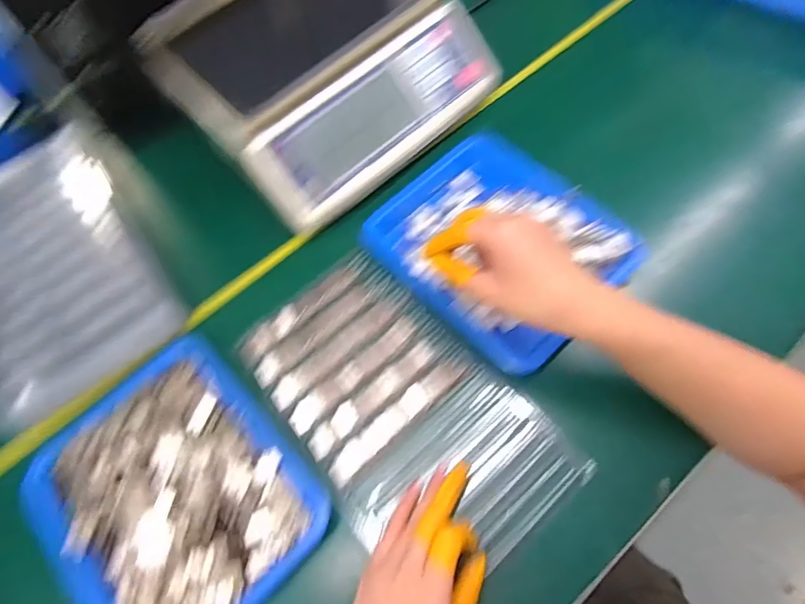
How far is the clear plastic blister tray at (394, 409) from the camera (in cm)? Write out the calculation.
Opposite edges: (282, 306), (519, 543)
Real size ≈ 28.8 cm
Apparent size = √((519 − 282)² + (543 − 306)²) = 335 px
Focal length ≈ 460 px
Distance from the camera = focal length × real size ÷ apparent size = 460 × 28.8 ÷ 335 = 39.5 cm
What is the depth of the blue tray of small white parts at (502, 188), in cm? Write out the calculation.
Opposite edges: (399, 192), (568, 342)
Real size ≈ 21.7 cm
Apparent size = √((568 − 399)² + (342 − 192)²) = 226 px
Distance from the camera = focal length × real size ÷ apparent size = 460 × 21.7 ÷ 226 = 44.2 cm
